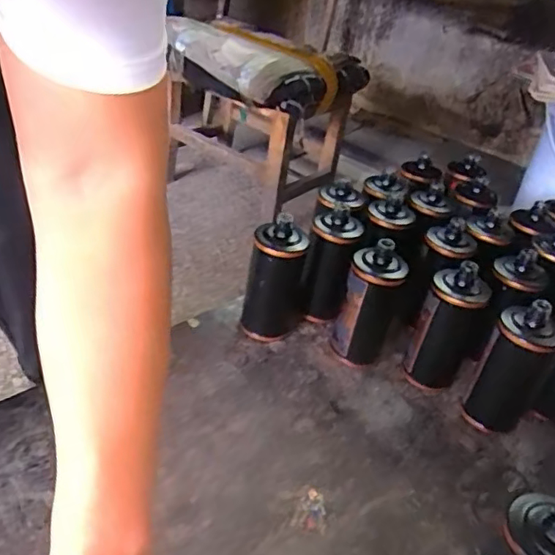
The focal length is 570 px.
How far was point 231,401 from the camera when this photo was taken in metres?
0.753

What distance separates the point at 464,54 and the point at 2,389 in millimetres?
1738

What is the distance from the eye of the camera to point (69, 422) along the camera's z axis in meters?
0.294

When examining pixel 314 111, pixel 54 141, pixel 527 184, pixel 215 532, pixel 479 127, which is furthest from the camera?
pixel 479 127

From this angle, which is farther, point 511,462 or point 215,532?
point 511,462

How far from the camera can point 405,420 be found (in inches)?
30.56

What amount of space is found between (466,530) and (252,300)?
1.325 ft

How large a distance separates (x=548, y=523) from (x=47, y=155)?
0.458m

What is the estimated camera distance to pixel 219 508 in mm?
622

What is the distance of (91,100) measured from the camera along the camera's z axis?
262 millimetres

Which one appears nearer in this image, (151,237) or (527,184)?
(151,237)

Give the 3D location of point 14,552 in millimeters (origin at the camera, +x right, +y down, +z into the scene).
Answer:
(-260, 271, 558)

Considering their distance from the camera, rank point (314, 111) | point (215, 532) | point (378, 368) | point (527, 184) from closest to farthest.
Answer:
point (215, 532), point (378, 368), point (314, 111), point (527, 184)

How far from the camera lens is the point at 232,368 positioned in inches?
31.69

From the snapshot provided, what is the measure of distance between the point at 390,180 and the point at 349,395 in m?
0.393

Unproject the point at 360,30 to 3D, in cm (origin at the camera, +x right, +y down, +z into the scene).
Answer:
(31.1, -92.5, 212.0)

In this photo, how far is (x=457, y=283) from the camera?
2.479 ft

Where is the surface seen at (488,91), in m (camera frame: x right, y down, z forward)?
(0.723, -0.635, 1.939)

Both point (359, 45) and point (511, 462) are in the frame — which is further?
point (359, 45)

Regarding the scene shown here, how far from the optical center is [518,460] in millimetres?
744

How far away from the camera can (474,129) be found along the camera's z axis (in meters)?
1.961

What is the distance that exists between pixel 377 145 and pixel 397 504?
4.448 feet

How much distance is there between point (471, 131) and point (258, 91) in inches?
43.86
